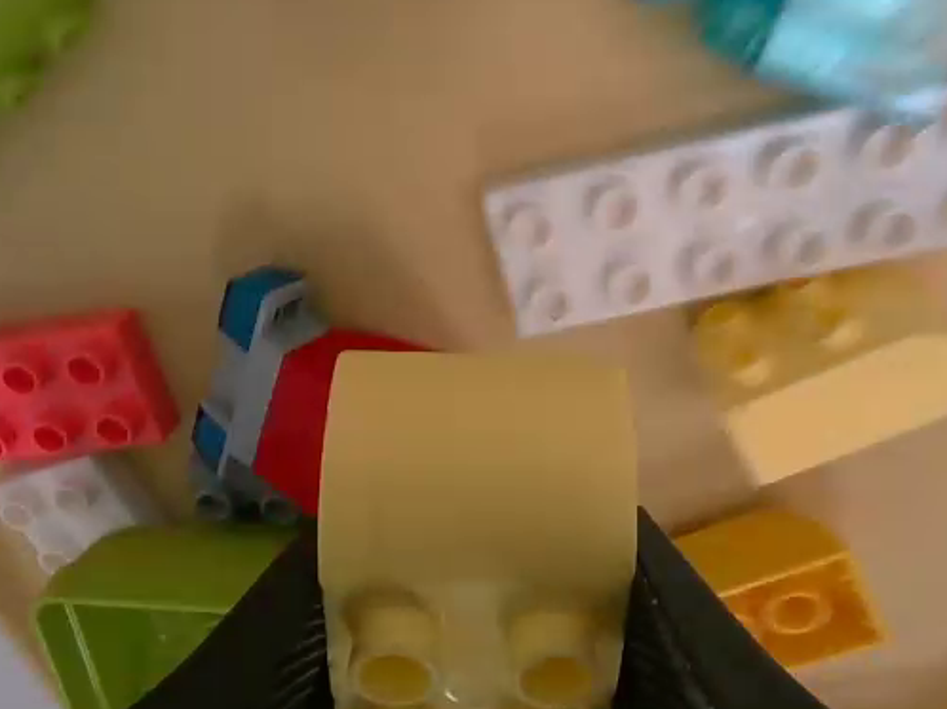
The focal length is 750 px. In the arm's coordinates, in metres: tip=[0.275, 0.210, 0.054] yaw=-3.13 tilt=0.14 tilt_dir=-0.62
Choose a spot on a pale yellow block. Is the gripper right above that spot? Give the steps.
Pale yellow block: pixel (476, 479)
Where the gripper would land: (474, 554)
Error right in the image: about 0.001 m
Error up in the image: about 0.020 m
Image right, in the arm's axes = (cos(yaw), sin(yaw)) = (cos(-3.13), sin(-3.13)) = (-1.000, -0.012)
Image up, in the arm's axes = (-sin(yaw), cos(yaw)) = (0.012, -1.000)
Move = error right * image right + error up * image up = 0.001 * (-1.000, -0.012) + 0.020 * (0.012, -1.000) = (-0.001, -0.020) m
New position = tip + move = (0.275, 0.210) + (-0.001, -0.020) = (0.274, 0.190) m
Length of the move = sqrt((-0.001)^2 + (-0.020)^2) = 0.02002 m
Lined up (within 0.02 m)? 0.02002 >= 0.02, so no
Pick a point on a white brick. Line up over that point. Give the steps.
White brick: pixel (759, 204)
Where the gripper would land: (474, 554)
Error right in the image: about 0.048 m
Error up in the image: about 0.028 m
Image right, in the arm's axes = (cos(yaw), sin(yaw)) = (cos(-3.13), sin(-3.13)) = (-1.000, -0.012)
Image up, in the arm's axes = (-sin(yaw), cos(yaw)) = (0.012, -1.000)
Move = error right * image right + error up * image up = 0.048 * (-1.000, -0.012) + 0.028 * (0.012, -1.000) = (-0.048, -0.029) m
New position = tip + move = (0.275, 0.210) + (-0.048, -0.029) = (0.227, 0.181) m
Length of the move = sqrt((-0.048)^2 + (-0.029)^2) = 0.056 m
Lined up before the move (within 0.02 m)? 0.056 >= 0.02, so no
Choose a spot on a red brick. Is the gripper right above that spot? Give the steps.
Red brick: pixel (25, 390)
Where the gripper would land: (474, 554)
Error right in the image: about -0.113 m
Error up in the image: about -0.018 m, after correcting for the viewing angle (in raw pixels, the point is above the landing spot)
Image right, in the arm's axes = (cos(yaw), sin(yaw)) = (cos(-3.13), sin(-3.13)) = (-1.000, -0.012)
Image up, in the arm's axes = (-sin(yaw), cos(yaw)) = (0.012, -1.000)
Move = error right * image right + error up * image up = -0.113 * (-1.000, -0.012) + (-0.018) * (0.012, -1.000) = (0.113, 0.019) m
New position = tip + move = (0.275, 0.210) + (0.113, 0.019) = (0.388, 0.229) m
Length of the move = sqrt(0.113^2 + 0.019^2) = 0.115 m
Lined up (within 0.02 m)? 0.115 >= 0.02, so no
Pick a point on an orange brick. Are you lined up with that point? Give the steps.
Orange brick: pixel (790, 586)
Where the gripper would land: (474, 554)
Error right in the image: about 0.066 m
Error up in the image: about -0.063 m
Image right, in the arm's axes = (cos(yaw), sin(yaw)) = (cos(-3.13), sin(-3.13)) = (-1.000, -0.012)
Image up, in the arm's axes = (-sin(yaw), cos(yaw)) = (0.012, -1.000)
Move = error right * image right + error up * image up = 0.066 * (-1.000, -0.012) + (-0.063) * (0.012, -1.000) = (-0.067, 0.062) m
New position = tip + move = (0.275, 0.210) + (-0.067, 0.062) = (0.208, 0.272) m
Length of the move = sqrt((-0.067)^2 + 0.062^2) = 0.091 m
Lined up (within 0.02 m)? 0.091 >= 0.02, so no
